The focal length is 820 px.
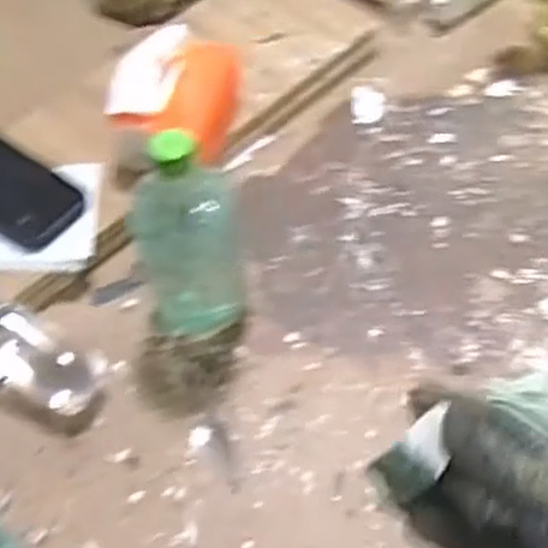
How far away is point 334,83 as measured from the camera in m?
0.86

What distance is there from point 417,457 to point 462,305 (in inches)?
13.09

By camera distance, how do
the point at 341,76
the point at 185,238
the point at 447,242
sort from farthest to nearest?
the point at 341,76 → the point at 447,242 → the point at 185,238

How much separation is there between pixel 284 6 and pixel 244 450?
1.725ft

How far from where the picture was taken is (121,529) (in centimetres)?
61.8

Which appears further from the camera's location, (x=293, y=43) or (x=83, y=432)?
(x=293, y=43)

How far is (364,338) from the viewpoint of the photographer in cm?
70.5

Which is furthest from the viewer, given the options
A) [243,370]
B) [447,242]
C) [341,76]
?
[341,76]

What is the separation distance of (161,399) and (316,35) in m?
0.44

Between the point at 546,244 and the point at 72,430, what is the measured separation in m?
0.45

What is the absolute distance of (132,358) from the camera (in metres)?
0.70

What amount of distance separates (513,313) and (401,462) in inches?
13.51

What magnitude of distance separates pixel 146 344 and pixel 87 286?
0.10m

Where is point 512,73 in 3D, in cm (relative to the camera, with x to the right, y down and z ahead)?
(25.0, -21.0, 88.5)

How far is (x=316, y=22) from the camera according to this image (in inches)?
35.94

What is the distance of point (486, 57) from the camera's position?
943 millimetres

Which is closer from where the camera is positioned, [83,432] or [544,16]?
[83,432]

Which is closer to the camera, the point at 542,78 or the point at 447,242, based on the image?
the point at 447,242

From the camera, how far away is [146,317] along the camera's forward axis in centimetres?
72.6

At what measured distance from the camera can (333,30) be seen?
0.90 meters

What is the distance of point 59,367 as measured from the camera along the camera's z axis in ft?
2.19

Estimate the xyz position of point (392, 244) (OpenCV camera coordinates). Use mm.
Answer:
(108, -27, 762)

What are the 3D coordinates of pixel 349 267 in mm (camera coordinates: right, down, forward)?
(68, -6, 751)
